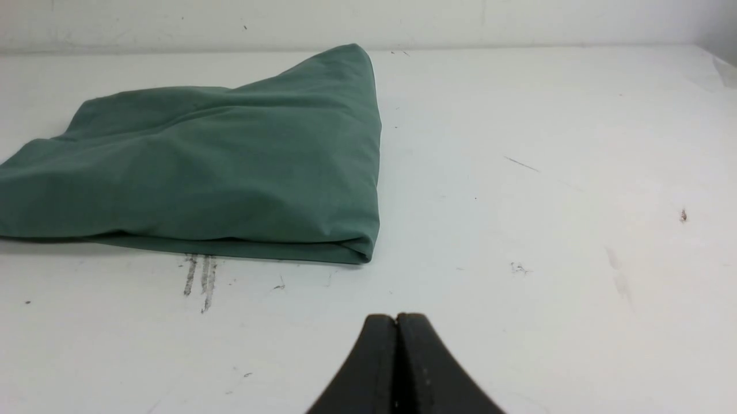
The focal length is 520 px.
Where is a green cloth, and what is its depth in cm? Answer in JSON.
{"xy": [219, 171], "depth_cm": 36.9}
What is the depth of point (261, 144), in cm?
38.8
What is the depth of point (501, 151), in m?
0.503
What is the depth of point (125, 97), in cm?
49.9
